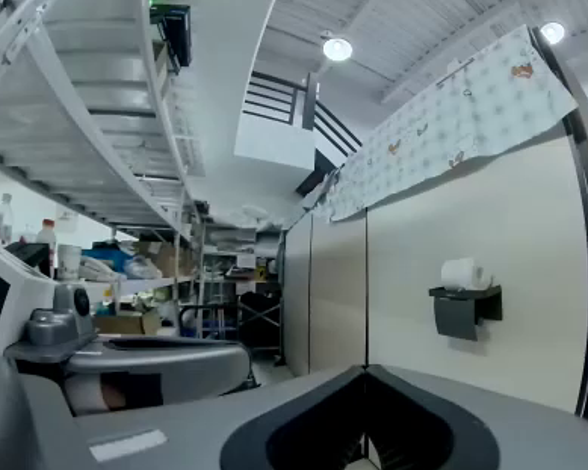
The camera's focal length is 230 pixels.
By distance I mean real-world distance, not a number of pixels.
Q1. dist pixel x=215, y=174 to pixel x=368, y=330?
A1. 276.2 cm

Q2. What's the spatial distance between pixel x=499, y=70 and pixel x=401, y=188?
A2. 47.4 cm

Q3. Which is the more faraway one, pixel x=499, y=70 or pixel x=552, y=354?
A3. Pixel x=499, y=70

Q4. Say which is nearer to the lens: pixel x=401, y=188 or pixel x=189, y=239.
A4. Pixel x=401, y=188

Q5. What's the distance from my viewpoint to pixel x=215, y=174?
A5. 298.6 cm

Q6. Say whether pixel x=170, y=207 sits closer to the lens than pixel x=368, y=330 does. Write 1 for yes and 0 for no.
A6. 0

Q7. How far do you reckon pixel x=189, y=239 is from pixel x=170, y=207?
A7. 48.4 cm

